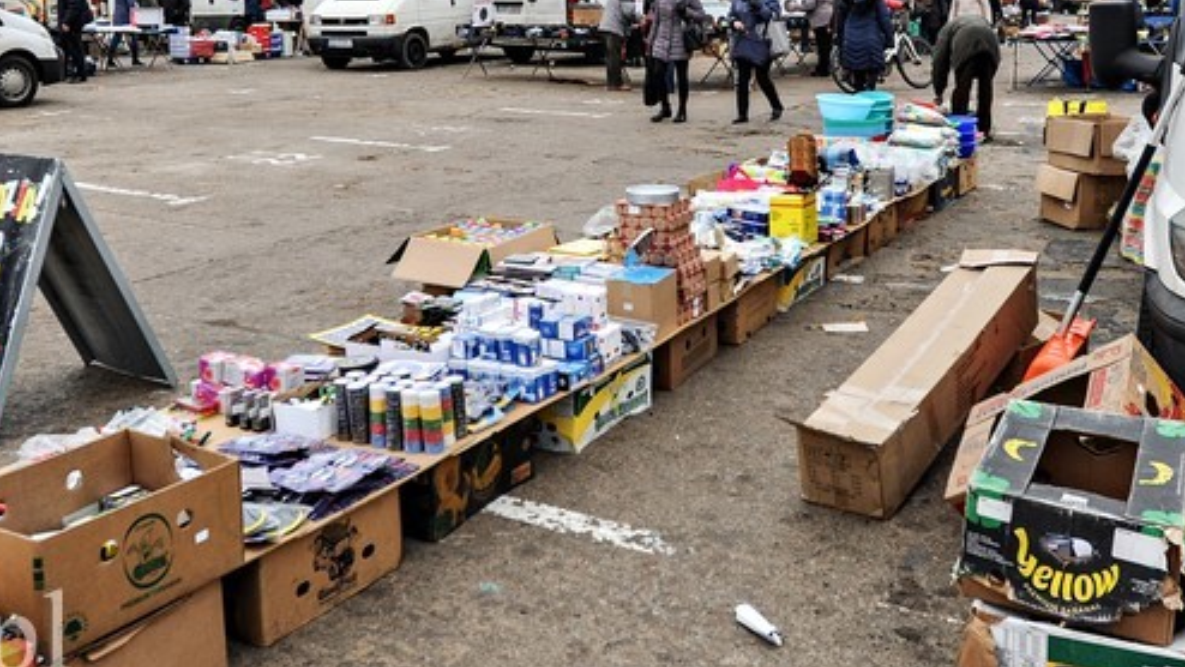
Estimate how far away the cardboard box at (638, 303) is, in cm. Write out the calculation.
Opposite edges: (606, 299), (677, 299)
Real span: about 30.1 cm
Apparent span = 677 - 606 = 71 px
Focal length: about 1190 px
Distance from the camera = focal length * real span / apparent span = 1190 * 30.1 / 71 = 504.5 cm
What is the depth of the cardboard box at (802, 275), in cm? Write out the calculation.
Opposite edges: (825, 247), (779, 312)
Real span: about 42.9 cm
Apparent span = sqrt((825 - 779)^2 + (312 - 247)^2) = 80 px
Distance from the camera = focal length * real span / apparent span = 1190 * 42.9 / 80 = 638.1 cm
